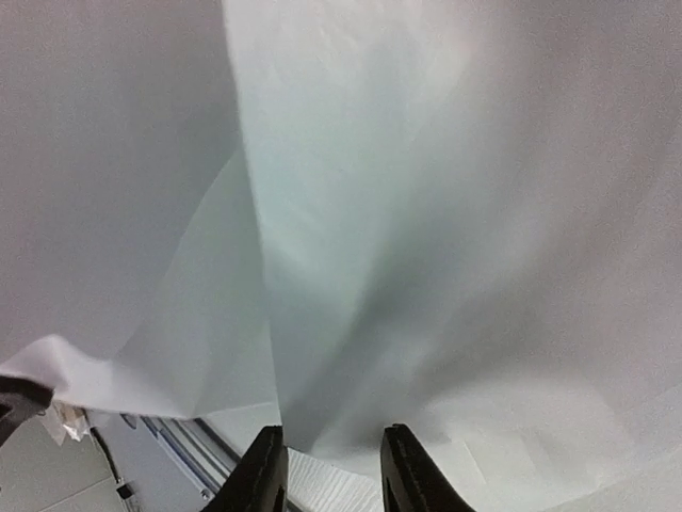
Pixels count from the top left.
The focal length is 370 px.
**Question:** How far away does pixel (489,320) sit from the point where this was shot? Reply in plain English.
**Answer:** Seen from the camera, pixel (489,320) lies at a depth of 12.6 cm.

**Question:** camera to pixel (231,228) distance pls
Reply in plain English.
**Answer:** Pixel (231,228) is at a depth of 18.3 cm.

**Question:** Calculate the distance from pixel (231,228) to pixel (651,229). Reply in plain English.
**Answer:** The segment joining pixel (231,228) and pixel (651,229) has a length of 18.3 cm.

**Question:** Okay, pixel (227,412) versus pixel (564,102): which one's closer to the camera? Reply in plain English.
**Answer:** Between pixel (564,102) and pixel (227,412), the nearer to the camera turns out to be pixel (564,102).

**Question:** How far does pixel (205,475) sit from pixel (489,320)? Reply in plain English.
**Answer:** In the real scene, pixel (489,320) and pixel (205,475) are separated by 30.5 cm, point to point.

